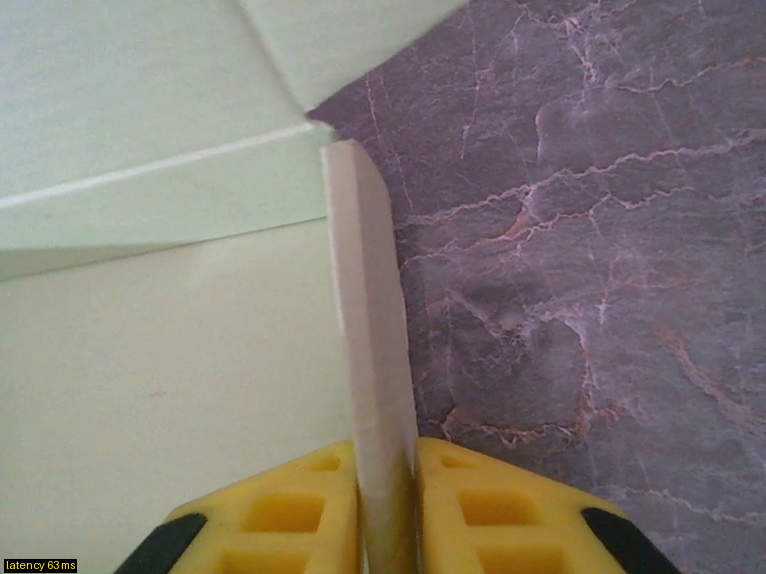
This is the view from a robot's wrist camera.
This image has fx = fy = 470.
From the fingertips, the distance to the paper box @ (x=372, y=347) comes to 0.032 metres.
